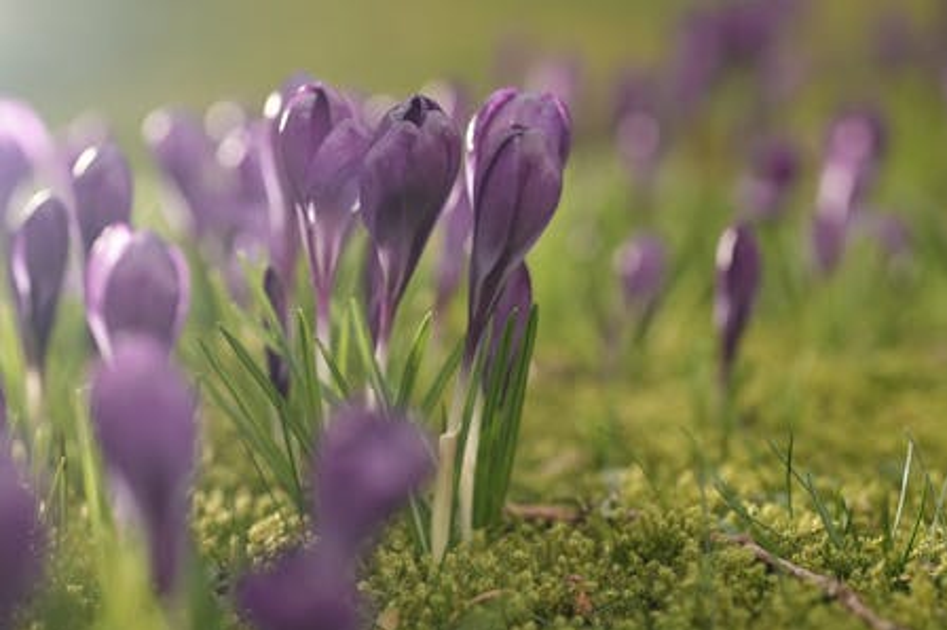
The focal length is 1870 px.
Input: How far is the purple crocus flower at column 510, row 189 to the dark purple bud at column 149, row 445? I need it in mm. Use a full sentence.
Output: The actual distance between the purple crocus flower at column 510, row 189 and the dark purple bud at column 149, row 445 is close to 108 mm.
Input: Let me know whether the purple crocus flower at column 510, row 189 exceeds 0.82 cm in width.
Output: yes
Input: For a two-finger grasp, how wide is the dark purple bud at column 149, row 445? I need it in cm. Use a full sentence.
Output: A gripper closing on the dark purple bud at column 149, row 445 needs an opening of about 1.5 cm.
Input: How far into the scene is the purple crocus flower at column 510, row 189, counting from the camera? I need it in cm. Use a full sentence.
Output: In this image, the depth of the purple crocus flower at column 510, row 189 is roughly 37.4 cm.
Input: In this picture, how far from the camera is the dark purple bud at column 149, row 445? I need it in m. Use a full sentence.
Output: The dark purple bud at column 149, row 445 is at a depth of 0.295 m.
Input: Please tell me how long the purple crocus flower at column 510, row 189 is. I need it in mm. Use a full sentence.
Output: The longest side of the purple crocus flower at column 510, row 189 is approximately 55 mm.
